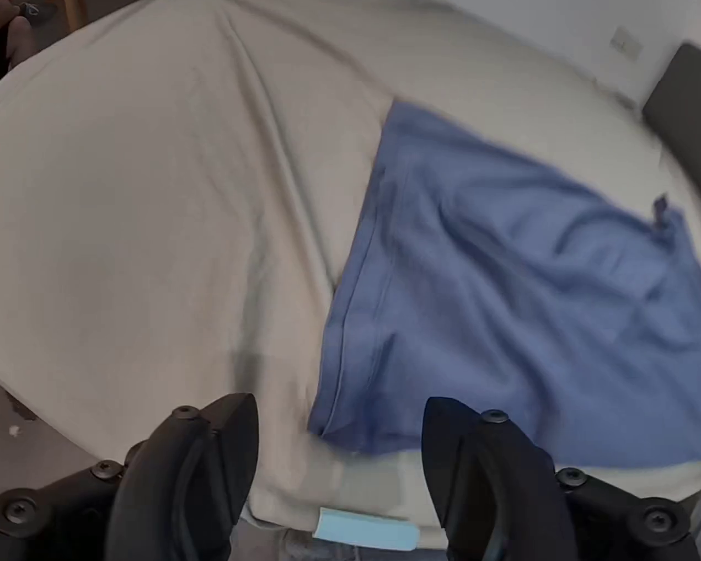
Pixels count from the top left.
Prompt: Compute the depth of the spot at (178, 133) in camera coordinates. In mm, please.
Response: Estimated at 242 mm.

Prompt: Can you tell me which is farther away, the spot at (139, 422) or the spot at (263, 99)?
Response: It's the spot at (263, 99).

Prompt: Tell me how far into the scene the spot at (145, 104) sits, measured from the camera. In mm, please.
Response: About 257 mm.

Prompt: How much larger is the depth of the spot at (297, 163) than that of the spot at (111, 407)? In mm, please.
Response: Close to 111 mm.

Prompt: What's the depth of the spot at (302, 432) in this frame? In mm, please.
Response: About 160 mm.

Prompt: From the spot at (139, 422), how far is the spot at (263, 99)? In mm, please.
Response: It comes to 308 mm.

